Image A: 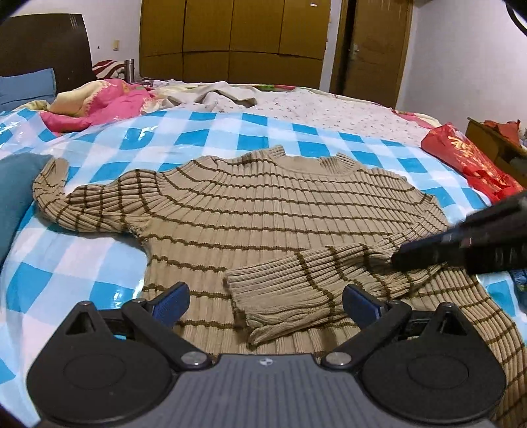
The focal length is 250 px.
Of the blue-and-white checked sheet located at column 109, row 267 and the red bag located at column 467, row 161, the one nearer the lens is the blue-and-white checked sheet.
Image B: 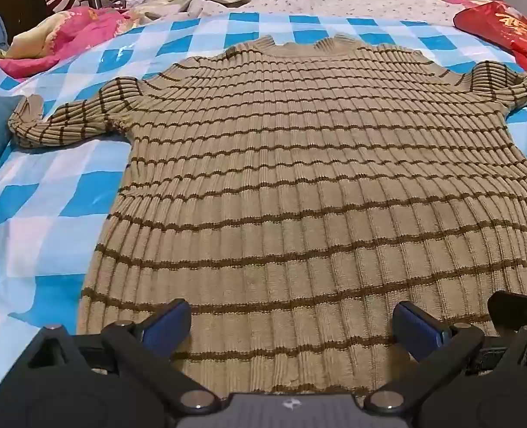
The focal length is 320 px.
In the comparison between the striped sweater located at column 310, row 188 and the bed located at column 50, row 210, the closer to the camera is the striped sweater.
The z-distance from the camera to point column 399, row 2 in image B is 68 centimetres.
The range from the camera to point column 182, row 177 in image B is 22 centimetres.
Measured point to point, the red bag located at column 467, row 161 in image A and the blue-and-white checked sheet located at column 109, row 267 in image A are 78 centimetres apart.
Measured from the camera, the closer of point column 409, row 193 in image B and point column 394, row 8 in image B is point column 409, row 193 in image B.
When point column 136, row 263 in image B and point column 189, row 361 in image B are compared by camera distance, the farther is point column 136, row 263 in image B.
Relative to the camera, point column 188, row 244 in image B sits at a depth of 18 centimetres.
